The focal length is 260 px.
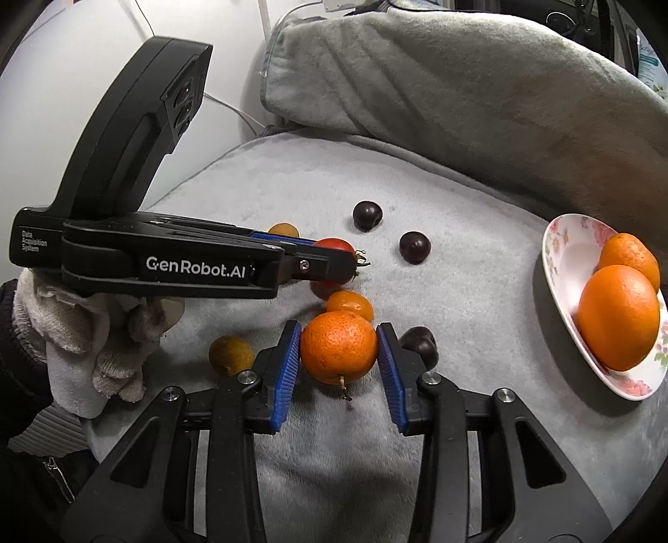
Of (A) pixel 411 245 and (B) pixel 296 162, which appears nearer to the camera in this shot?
(A) pixel 411 245

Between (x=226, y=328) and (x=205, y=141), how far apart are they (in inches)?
12.80

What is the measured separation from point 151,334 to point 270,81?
37.3 centimetres

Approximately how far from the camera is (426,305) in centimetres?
15.9

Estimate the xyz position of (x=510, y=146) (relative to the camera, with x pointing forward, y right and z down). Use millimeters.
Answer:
(185, 167, -112)

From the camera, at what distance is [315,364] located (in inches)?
4.13

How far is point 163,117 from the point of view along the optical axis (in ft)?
0.24

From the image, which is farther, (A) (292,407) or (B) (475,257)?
(B) (475,257)

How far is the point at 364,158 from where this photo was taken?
11.78 inches

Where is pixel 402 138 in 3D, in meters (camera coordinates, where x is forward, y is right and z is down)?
(0.285, 0.083, -0.155)

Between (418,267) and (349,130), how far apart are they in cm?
24.5

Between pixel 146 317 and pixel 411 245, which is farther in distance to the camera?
pixel 411 245

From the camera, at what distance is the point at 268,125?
0.38m

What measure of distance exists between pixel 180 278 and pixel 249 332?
10.0 centimetres

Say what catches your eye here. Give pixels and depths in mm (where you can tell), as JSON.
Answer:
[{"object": "small orange fruit", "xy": [350, 304], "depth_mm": 146}, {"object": "mandarin", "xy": [339, 349], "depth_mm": 104}, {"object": "tomato", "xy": [334, 244]}, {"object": "flowered plate", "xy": [560, 267]}]

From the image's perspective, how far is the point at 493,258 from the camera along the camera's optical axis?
176mm

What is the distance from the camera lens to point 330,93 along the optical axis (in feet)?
1.01

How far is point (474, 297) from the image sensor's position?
0.514ft
